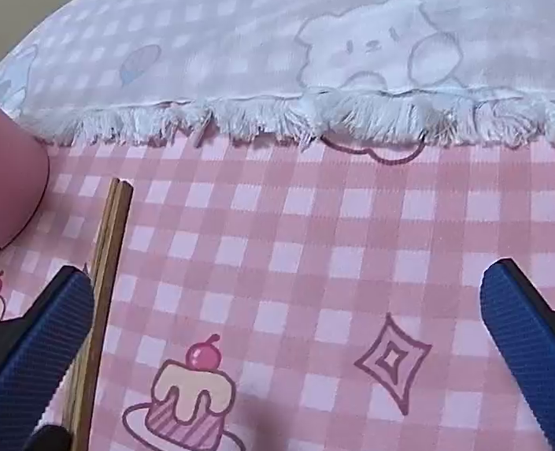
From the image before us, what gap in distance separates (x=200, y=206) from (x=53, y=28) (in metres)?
0.251

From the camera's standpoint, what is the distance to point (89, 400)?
0.633 feet

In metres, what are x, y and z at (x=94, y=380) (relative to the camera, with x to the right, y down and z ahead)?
(-0.079, 0.071, 0.197)

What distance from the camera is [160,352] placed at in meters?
0.191

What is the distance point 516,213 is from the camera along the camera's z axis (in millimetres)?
160

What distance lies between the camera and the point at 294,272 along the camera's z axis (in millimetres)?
185

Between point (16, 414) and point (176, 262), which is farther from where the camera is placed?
point (176, 262)

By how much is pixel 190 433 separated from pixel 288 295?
6.6 cm

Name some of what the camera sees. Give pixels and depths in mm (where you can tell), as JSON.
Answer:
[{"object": "chopsticks", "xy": [96, 314]}, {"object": "white fringed cloth", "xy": [364, 39], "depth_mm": 218}]

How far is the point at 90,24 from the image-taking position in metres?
0.325

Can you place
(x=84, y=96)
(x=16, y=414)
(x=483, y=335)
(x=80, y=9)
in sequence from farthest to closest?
1. (x=80, y=9)
2. (x=84, y=96)
3. (x=483, y=335)
4. (x=16, y=414)

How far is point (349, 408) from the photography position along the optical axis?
15.6 cm

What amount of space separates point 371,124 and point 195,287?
9.8 centimetres

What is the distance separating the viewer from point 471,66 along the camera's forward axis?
0.187 m

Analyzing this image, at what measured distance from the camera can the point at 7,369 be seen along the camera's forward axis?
0.256 ft

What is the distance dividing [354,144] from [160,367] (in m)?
0.121

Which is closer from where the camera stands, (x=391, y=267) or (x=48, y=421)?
(x=391, y=267)

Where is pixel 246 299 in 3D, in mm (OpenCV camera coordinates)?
(-12, 29, 188)
